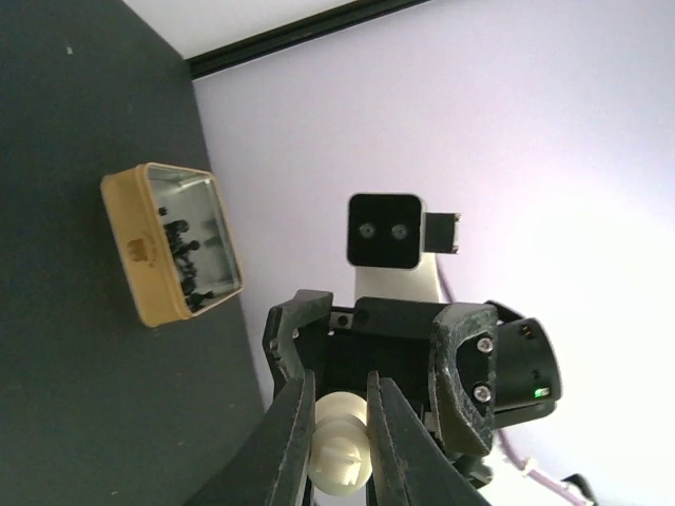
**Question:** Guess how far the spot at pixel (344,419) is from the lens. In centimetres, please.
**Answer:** 9.4 cm

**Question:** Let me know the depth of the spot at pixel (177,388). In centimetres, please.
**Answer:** 50.5 cm

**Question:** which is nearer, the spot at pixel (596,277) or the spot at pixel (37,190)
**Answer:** the spot at pixel (37,190)

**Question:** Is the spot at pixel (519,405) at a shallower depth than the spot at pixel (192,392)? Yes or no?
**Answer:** yes

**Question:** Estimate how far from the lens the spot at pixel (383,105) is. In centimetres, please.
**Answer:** 77.1 cm

